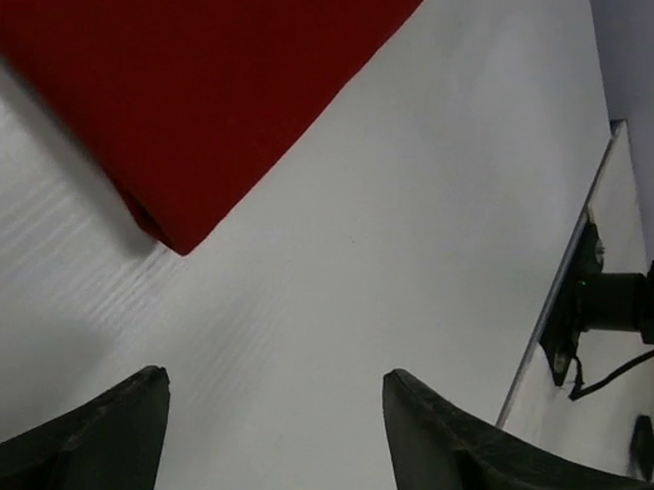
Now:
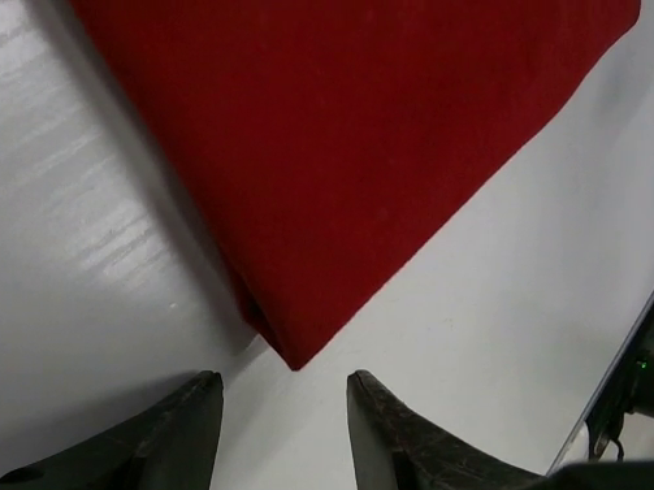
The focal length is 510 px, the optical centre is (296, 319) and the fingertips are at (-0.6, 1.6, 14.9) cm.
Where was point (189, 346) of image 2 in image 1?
[95, 258]
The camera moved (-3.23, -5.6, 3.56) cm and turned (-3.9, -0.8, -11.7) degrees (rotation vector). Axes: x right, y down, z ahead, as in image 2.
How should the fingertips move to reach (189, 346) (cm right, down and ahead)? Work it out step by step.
In image 1: (95, 258)
Lens distortion: small
Corrected for the turn = (95, 258) rotated by (3.9, 0.8, 11.7) degrees = (121, 184)
Shift in y = 184 - 346 = -162 px
Pixels from centre = 184 - 319 = -135 px
Depth = (focal length * move down - pixels from centre * move ahead) / shift = (510 * (-5.6) - (-135) * 3.56) / (-162) = (-2856 - (-480.6)) / (-162) = -2375.4 / (-162) = 14.7 cm
Right of the camera = (x - centre x) * depth / focal length = (189 - 296) * 14.7 / 510 = -3.1 cm
Down from the camera = (y - centre y) * depth / focal length = (346 - 319) * 14.7 / 510 = 0.8 cm
Offset = (right, down, depth) - fingertips = (-3.1, 0.8, 14.7) - (-0.6, 1.6, 14.9) = (-2.5, -0.8, -0.2) cm
Between the fingers? maybe
